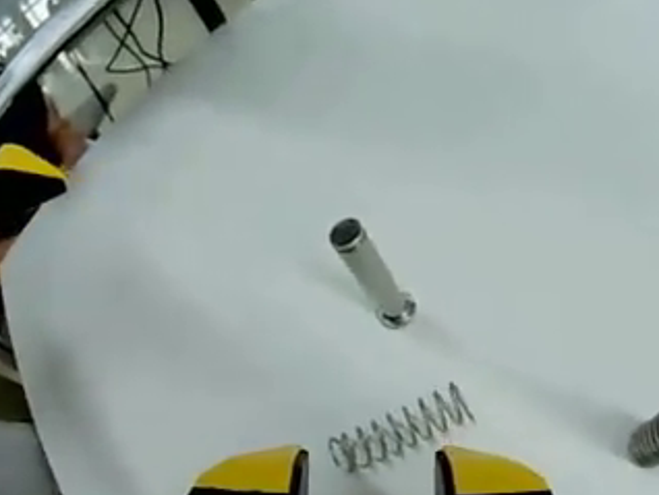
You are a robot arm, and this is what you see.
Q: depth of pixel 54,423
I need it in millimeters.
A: 231 mm, roughly.
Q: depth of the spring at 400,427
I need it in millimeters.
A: 150 mm, roughly.
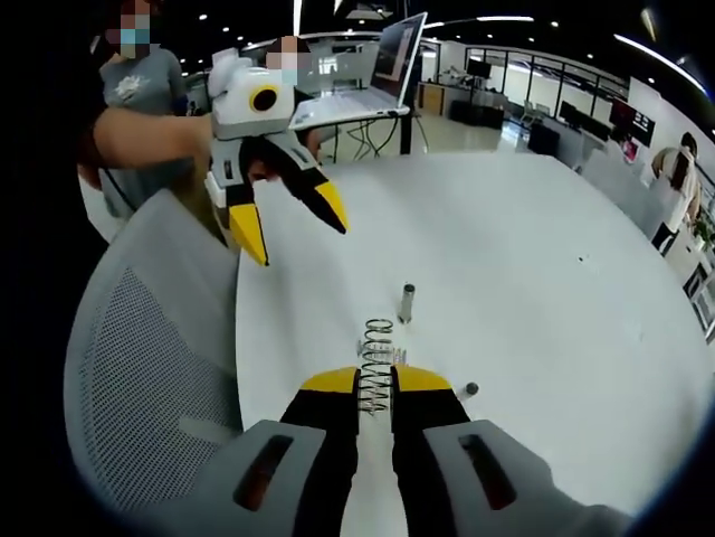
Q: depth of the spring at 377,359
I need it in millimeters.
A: 227 mm, roughly.
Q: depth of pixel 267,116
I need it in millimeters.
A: 174 mm, roughly.
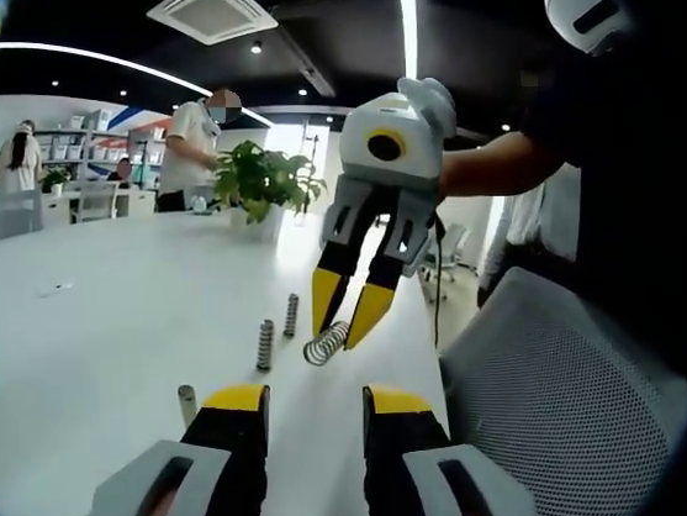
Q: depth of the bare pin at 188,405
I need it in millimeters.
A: 122 mm, roughly.
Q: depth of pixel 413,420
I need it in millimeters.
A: 76 mm, roughly.
